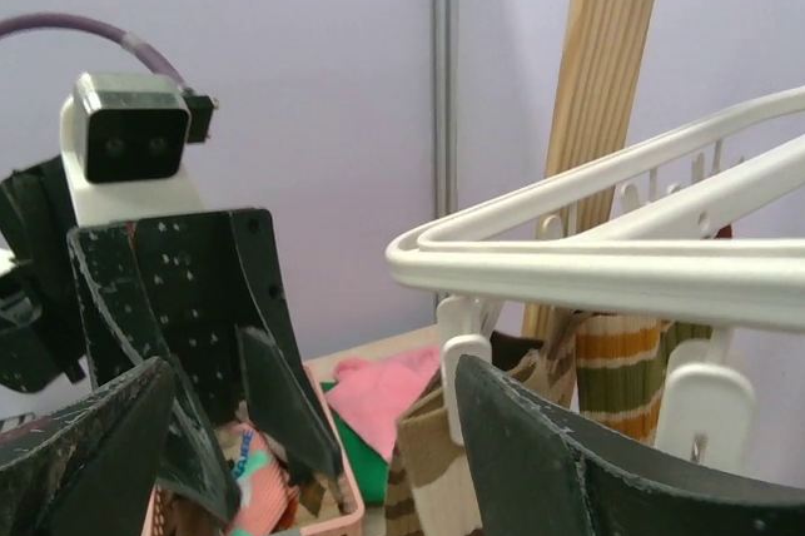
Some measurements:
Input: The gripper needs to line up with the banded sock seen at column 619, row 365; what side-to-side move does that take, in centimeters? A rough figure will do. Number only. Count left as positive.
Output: -18
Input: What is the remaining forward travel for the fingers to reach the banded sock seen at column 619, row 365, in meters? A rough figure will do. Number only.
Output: 0.09
